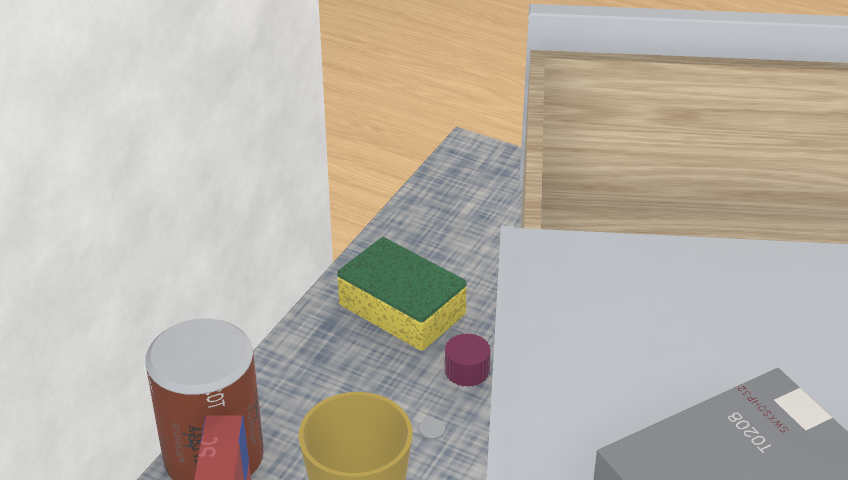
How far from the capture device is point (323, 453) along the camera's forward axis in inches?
37.34

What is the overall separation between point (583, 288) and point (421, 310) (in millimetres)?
527

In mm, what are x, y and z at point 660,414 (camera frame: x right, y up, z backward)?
(89, -65, -520)

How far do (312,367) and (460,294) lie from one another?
5.24 inches

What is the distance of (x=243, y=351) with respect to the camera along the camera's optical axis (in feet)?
3.140

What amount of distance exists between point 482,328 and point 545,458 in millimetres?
632

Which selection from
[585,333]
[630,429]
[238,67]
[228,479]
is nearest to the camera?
[630,429]

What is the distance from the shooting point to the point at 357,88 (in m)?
2.507

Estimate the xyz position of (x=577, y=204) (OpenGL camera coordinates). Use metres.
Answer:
(0.091, 0.021, -0.824)

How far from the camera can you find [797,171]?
804 mm

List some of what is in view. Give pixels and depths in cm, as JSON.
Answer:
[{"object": "coin", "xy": [432, 428], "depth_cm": 104.7}, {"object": "sponge", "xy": [402, 293], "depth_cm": 111.1}]

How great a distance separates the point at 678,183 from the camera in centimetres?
81.6

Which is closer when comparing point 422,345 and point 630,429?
point 630,429

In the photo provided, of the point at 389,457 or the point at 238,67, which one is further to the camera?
the point at 238,67

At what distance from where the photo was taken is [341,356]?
3.641 ft

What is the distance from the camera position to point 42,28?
3.317ft

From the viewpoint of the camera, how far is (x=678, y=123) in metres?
0.789

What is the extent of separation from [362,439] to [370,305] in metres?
0.188
